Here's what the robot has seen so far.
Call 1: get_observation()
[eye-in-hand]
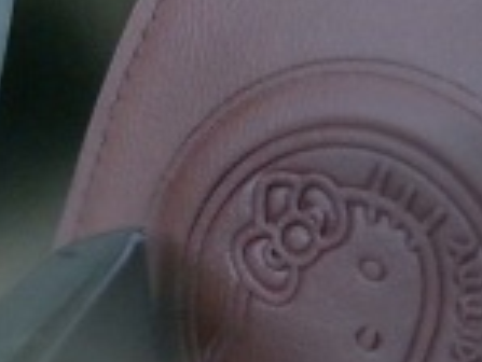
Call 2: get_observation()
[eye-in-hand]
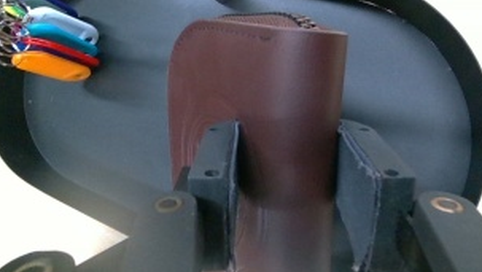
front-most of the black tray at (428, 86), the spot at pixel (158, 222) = The spot at pixel (158, 222)
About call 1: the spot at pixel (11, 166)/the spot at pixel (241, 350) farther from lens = The spot at pixel (11, 166)
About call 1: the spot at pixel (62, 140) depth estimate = 4.8 in
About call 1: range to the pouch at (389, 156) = 3.3 in
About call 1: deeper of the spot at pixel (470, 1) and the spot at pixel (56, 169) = The spot at pixel (56, 169)
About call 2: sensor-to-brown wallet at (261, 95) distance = 3.8 in
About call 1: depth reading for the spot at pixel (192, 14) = 3.8 in
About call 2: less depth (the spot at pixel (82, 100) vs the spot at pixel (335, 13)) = The spot at pixel (335, 13)
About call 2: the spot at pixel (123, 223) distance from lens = 8.4 in
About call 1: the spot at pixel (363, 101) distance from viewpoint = 3.4 in
